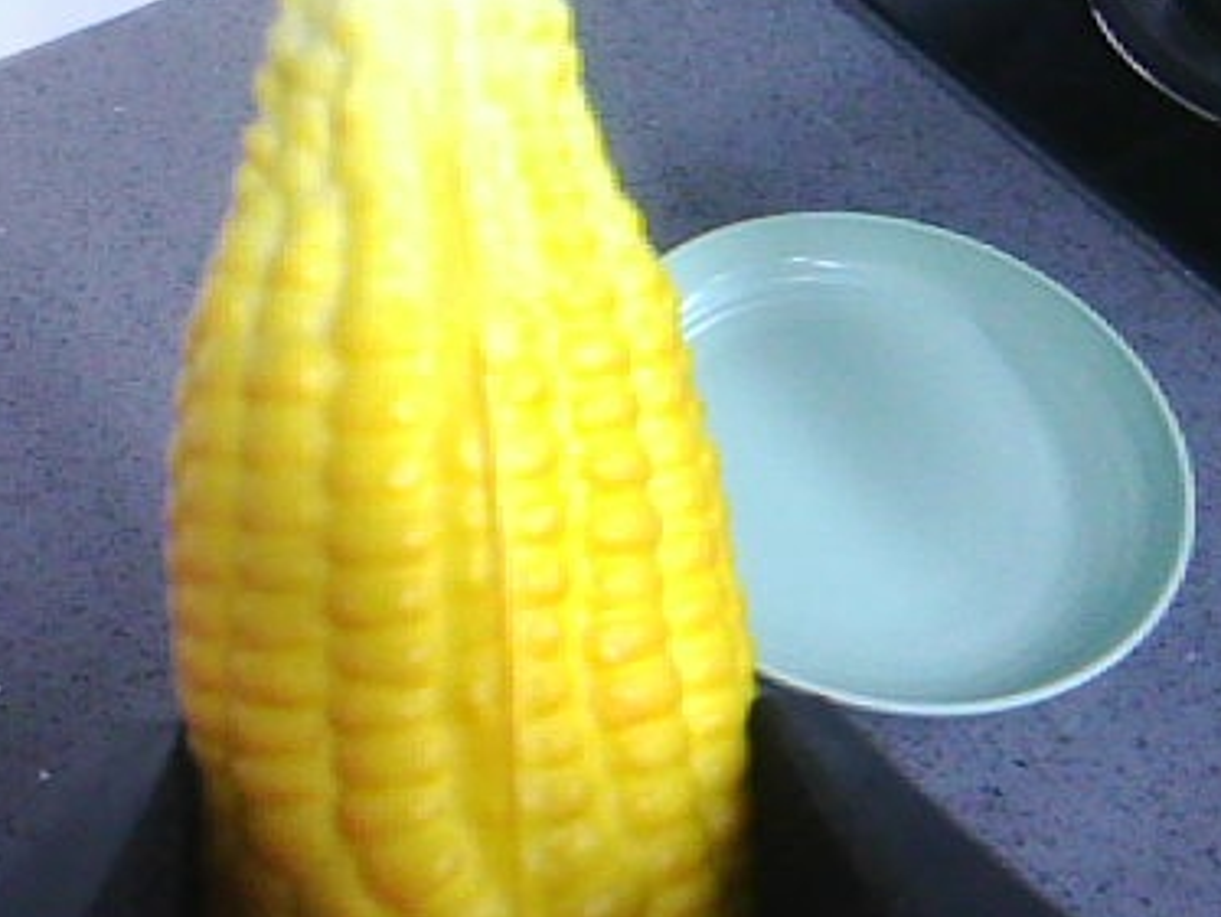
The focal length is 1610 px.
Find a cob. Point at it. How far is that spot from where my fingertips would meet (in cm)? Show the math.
Where the fingertips would meet: pixel (476, 814), depth ≈ 12.0 cm
Cob: pixel (458, 618), depth ≈ 9.8 cm
Forward = object depth − fingertip depth = 9.8 − 12.0 = -2.2 cm
Right of the fingertips ≈ -0.1 cm
Down from the fingertips ≈ -1.8 cm
Distance = √(forward² + right² + down²) = √((-2.2)² + (-0.1)² + (-1.8)²) = 2.8 cm
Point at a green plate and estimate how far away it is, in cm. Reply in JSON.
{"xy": [958, 481], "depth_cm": 52.6}
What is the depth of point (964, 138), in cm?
63.6
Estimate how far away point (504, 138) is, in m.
0.103
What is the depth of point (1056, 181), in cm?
62.4
